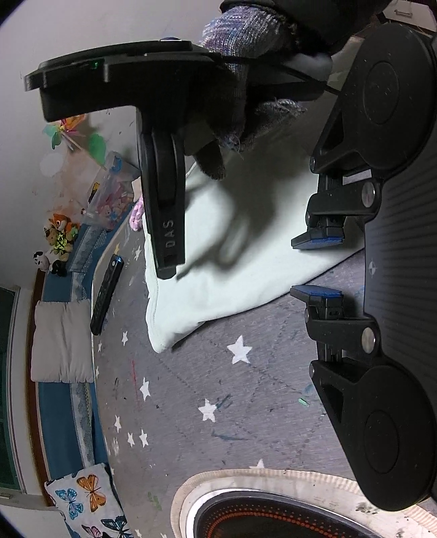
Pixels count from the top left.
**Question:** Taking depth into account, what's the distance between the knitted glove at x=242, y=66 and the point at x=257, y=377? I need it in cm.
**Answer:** 20.1 centimeters

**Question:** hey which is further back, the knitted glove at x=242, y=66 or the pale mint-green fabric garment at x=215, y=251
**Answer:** The pale mint-green fabric garment

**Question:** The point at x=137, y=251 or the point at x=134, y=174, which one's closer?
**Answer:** The point at x=137, y=251

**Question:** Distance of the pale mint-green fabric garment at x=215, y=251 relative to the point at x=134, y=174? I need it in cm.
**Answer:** 139.0 centimeters

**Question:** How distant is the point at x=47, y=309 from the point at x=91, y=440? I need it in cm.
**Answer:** 94.7 centimeters

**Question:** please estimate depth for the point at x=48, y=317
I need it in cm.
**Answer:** 135.4 centimeters

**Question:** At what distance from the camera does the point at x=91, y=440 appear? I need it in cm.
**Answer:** 109.7 centimeters

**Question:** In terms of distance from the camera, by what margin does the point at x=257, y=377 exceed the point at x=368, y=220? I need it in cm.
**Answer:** 11.3 centimeters

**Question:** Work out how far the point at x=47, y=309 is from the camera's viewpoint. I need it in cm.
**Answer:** 138.2 centimeters

